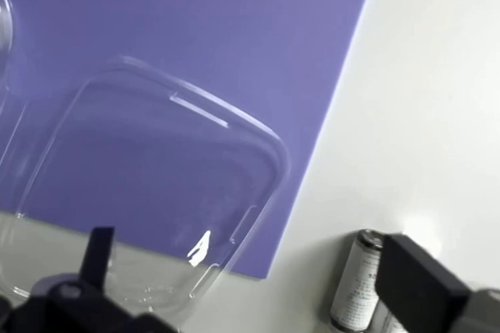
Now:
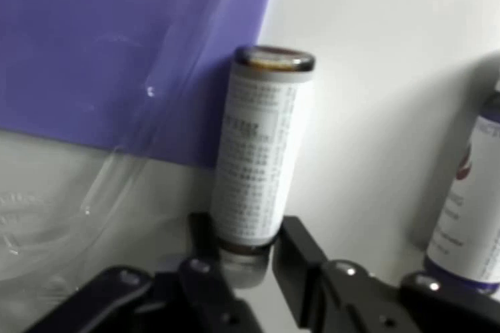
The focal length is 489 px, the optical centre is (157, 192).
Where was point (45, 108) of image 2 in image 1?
[177, 244]
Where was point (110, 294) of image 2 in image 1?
on the gripper
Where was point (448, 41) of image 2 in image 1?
[380, 231]
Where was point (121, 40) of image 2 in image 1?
[219, 217]
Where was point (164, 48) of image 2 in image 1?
[240, 223]
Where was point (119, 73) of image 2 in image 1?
[217, 231]
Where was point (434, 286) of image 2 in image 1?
on the gripper
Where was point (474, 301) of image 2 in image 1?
on the gripper
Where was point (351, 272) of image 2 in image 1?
on the gripper
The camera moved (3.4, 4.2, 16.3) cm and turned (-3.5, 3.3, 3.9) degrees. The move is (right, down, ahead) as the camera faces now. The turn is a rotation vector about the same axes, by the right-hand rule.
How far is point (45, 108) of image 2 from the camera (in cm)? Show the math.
Match in image 1: (177, 244)
Lens distortion: small
Without the rotation = (177, 244) rotated by (3.5, -3.3, -3.9) degrees = (151, 213)
Disparity in x = 151 − 45 = 106 px
Pixels from centre = 151 − 157 = -6 px
Depth = (focal length × move right − pixels from centre × move ahead) / disparity = (489 × 3.4 − (-6) × 16.3) / 106 = (1662.6 − (-97.8)) / 106 = 1760.4 / 106 = 16.6 cm
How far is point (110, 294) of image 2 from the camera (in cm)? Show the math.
Match in image 1: it moves with the camera, so can't triangulate
Depth by eye ≈ 11.3 cm
